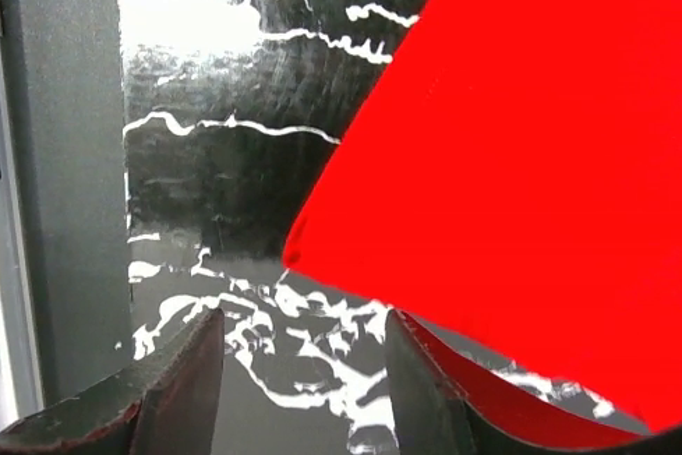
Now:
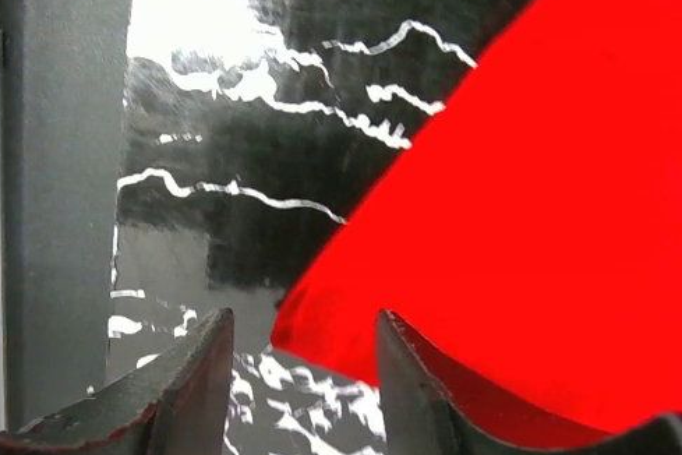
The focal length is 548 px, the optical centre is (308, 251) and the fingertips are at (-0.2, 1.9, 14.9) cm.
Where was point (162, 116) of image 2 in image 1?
[157, 59]
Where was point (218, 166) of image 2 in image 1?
[215, 102]
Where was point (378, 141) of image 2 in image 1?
[361, 59]
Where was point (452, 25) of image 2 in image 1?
out of view
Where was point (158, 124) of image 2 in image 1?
[154, 68]
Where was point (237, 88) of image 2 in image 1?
[224, 23]
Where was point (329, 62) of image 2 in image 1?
out of view
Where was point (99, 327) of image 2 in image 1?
[120, 280]
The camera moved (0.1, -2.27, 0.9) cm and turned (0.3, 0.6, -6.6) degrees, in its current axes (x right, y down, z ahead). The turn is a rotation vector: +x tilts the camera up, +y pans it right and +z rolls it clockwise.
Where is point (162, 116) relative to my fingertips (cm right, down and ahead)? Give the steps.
In image 1: (157, 59)
Lens distortion: small
Corrected for the turn = (157, 59) rotated by (-0.3, -0.6, 6.6) degrees = (174, 45)
Parallax in y = 45 - 116 = -71 px
Pixels from centre = 45 - 251 = -206 px
Depth = (focal length * move down - pixels from centre * move ahead) / parallax = (548 * (-2.27) - (-206) * 0.9) / (-71) = (-1243.96 - (-185.4)) / (-71) = -1058.56 / (-71) = 14.9 cm
Right of the camera = (x - centre x) * depth / focal length = (162 - 308) * 14.9 / 548 = -4.0 cm
Down from the camera = (y - centre y) * depth / focal length = (116 - 251) * 14.9 / 548 = -3.7 cm
From the fingertips = (right, down, depth) - fingertips = (-4.0, -3.7, 14.9) - (-0.2, 1.9, 14.9) = (-3.8, -5.6, 0.0) cm
Between the fingers? no
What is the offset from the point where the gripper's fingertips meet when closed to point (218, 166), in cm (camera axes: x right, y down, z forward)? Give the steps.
In image 1: (215, 102)
Lens distortion: small
Corrected for the turn = (215, 102) rotated by (-0.3, -0.6, 6.6) degrees = (227, 95)
Parallax in y = 95 - 166 = -71 px
Pixels from centre = 95 - 251 = -156 px
Depth = (focal length * move down - pixels from centre * move ahead) / parallax = (548 * (-2.27) - (-156) * 0.9) / (-71) = (-1243.96 - (-140.4)) / (-71) = -1103.56 / (-71) = 15.5 cm
Right of the camera = (x - centre x) * depth / focal length = (218 - 308) * 15.5 / 548 = -2.5 cm
Down from the camera = (y - centre y) * depth / focal length = (166 - 251) * 15.5 / 548 = -2.4 cm
From the fingertips = (right, down, depth) - fingertips = (-2.5, -2.4, 15.5) - (-0.2, 1.9, 14.9) = (-2.3, -4.3, 0.6) cm
Between the fingers? no
